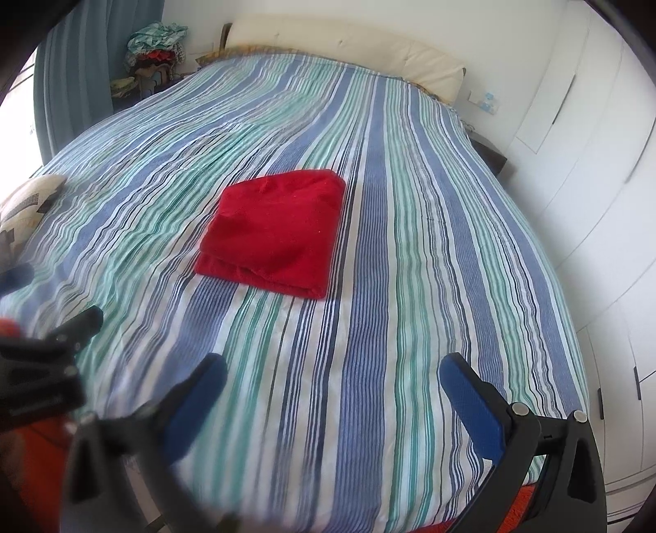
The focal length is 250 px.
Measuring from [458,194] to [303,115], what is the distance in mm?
650

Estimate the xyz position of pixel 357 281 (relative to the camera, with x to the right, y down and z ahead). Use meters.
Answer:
(0.037, 0.002, 0.348)

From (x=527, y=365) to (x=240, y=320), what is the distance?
1.487ft

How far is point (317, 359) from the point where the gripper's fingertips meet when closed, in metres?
0.152

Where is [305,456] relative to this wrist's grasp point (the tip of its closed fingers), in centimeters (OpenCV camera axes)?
(-2.5, 13.5, 7.2)

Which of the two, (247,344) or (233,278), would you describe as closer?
(247,344)

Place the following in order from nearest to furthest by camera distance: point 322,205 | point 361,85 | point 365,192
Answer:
point 322,205
point 365,192
point 361,85

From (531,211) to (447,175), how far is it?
1222mm

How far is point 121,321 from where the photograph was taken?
9.39 inches

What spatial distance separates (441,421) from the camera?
0.251m

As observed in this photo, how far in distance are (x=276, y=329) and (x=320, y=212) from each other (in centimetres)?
18.5

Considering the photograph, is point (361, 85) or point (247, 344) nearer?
point (247, 344)

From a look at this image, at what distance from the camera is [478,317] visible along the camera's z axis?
1.158ft

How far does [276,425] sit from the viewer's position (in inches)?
8.51

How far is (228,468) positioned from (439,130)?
1.444 meters

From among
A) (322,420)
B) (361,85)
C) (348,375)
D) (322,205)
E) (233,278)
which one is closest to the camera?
(322,420)

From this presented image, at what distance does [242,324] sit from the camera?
0.281 m

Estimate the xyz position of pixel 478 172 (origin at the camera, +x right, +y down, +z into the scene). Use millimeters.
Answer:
(554, -404, 764)

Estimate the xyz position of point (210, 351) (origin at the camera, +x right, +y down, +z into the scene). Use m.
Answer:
(-0.135, 0.079, 0.252)

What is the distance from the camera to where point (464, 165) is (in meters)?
0.771

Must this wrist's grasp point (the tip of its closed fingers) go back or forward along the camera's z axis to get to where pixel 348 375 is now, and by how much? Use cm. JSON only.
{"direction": "forward", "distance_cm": 13.9}

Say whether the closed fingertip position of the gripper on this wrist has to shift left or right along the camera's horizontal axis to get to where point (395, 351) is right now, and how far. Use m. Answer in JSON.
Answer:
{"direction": "right", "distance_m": 0.079}

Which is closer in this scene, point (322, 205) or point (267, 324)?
point (267, 324)

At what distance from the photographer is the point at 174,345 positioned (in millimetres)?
245

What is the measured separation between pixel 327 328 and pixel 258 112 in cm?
87.0

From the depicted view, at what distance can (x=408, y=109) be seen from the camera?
108.6 centimetres

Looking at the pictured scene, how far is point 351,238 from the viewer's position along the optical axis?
40.2cm
